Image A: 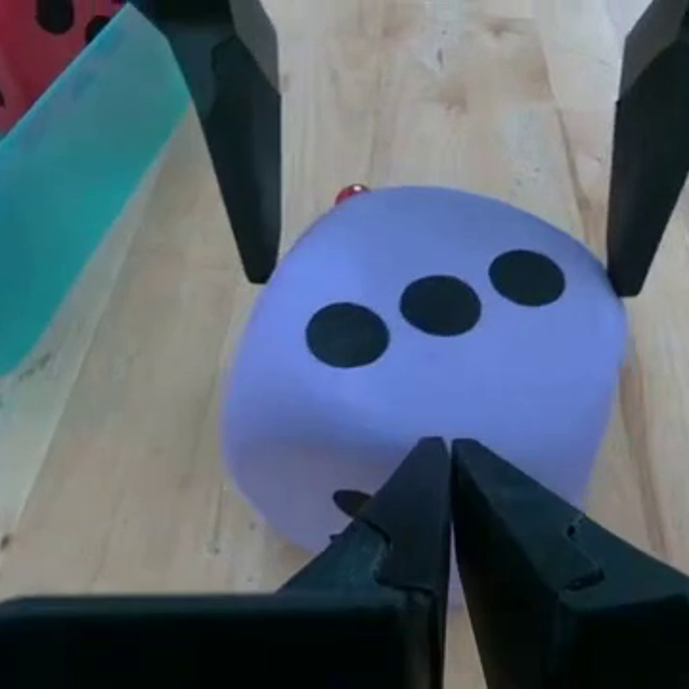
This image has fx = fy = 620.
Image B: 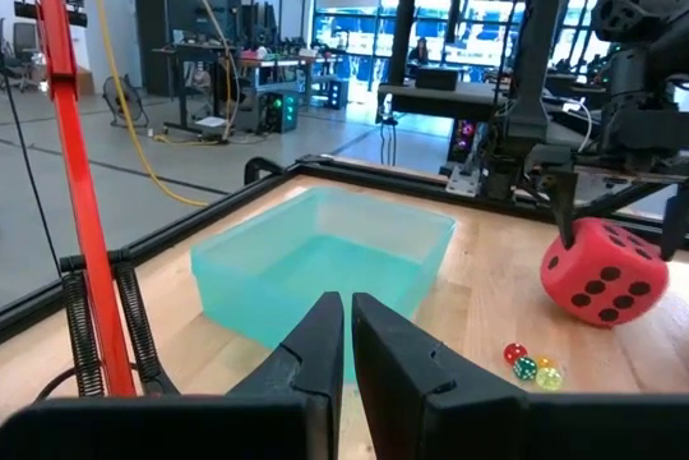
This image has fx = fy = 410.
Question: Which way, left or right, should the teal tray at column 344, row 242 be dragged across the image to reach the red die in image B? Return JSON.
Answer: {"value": "right"}

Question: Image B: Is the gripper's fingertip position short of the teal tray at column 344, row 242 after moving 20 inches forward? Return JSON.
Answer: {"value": false}

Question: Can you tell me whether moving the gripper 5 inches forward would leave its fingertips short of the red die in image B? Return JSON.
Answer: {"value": true}

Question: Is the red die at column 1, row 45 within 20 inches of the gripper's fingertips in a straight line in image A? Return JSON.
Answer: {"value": true}

